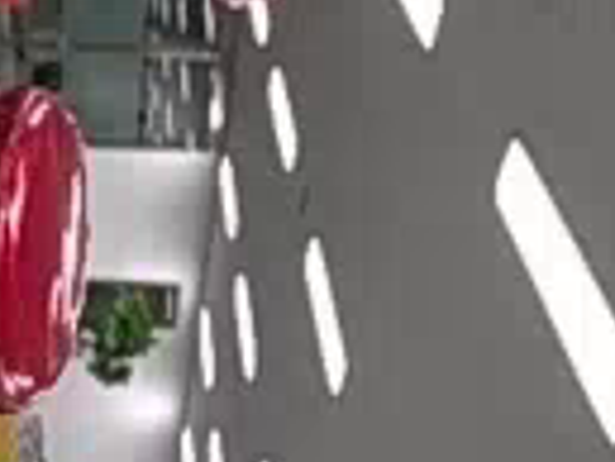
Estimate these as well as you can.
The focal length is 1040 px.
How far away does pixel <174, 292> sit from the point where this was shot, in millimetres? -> 11542 mm.
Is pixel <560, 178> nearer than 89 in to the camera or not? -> Nope.
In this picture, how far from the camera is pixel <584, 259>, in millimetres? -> 3614 mm.
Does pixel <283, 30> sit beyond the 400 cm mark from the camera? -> Yep.
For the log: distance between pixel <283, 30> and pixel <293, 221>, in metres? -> 1.740 m.
